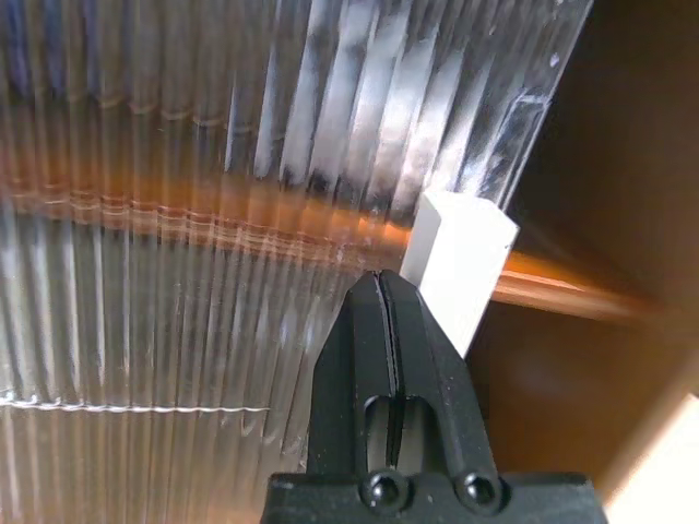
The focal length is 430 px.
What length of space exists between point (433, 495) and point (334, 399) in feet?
0.07

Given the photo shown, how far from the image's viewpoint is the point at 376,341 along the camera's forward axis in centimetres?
8.0

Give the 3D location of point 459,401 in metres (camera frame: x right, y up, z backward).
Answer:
(0.019, -0.022, -0.069)

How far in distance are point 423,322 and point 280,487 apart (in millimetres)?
40

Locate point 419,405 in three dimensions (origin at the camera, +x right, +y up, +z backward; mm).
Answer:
(13, -24, -71)

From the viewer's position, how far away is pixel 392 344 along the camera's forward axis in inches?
3.12

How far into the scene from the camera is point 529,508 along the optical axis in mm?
70

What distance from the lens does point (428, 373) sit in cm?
7.4

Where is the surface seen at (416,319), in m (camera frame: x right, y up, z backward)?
(0.014, -0.011, -0.085)

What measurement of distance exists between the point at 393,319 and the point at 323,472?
3.1 cm

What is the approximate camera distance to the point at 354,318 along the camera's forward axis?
0.275 feet

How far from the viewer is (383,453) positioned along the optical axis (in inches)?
3.04

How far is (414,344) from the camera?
79 mm

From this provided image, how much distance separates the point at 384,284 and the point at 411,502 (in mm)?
48

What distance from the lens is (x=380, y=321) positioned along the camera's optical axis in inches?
3.35

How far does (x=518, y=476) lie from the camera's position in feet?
0.20

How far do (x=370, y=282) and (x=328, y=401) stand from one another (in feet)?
0.12
